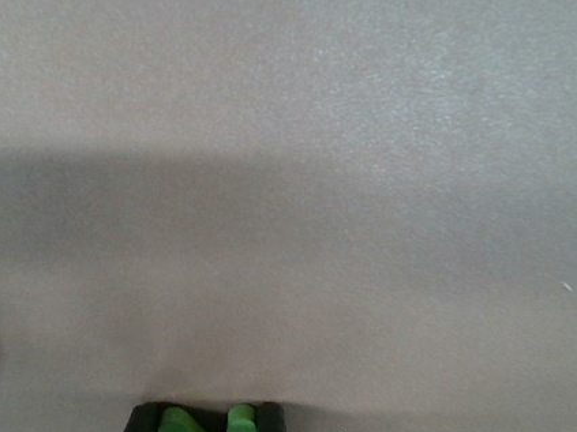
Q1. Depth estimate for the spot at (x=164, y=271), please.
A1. 146 millimeters.

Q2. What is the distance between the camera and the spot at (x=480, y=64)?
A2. 146 millimeters.

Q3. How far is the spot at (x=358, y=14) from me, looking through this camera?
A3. 142 millimeters.

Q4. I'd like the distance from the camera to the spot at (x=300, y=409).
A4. 154 millimeters.

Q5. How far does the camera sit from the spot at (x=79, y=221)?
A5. 143 millimeters.

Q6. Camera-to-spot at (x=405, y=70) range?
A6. 145 millimeters.

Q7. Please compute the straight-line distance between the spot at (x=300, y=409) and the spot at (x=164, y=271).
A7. 57 millimeters.

